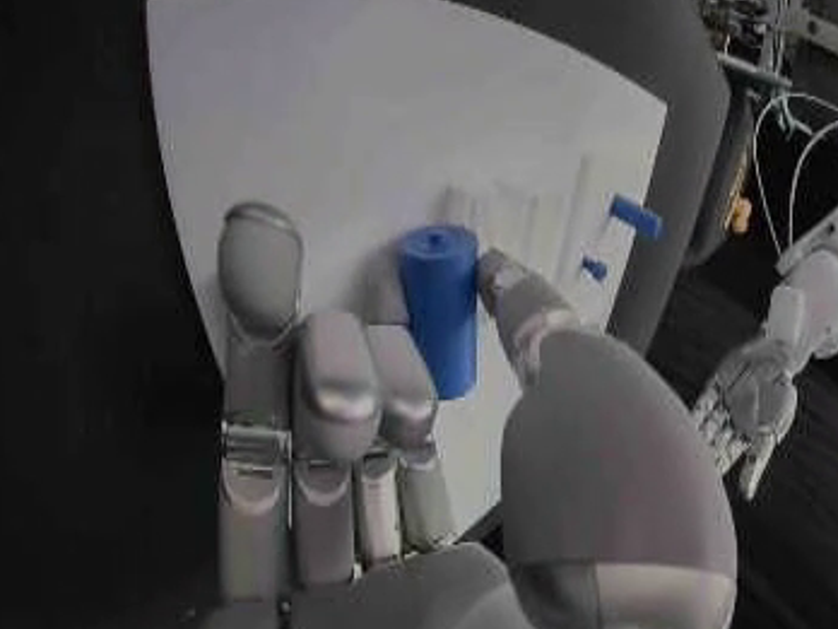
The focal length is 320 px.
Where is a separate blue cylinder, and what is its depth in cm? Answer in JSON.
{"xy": [439, 263], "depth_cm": 12.7}
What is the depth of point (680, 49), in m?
0.220
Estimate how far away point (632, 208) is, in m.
0.221
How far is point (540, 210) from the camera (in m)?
0.188
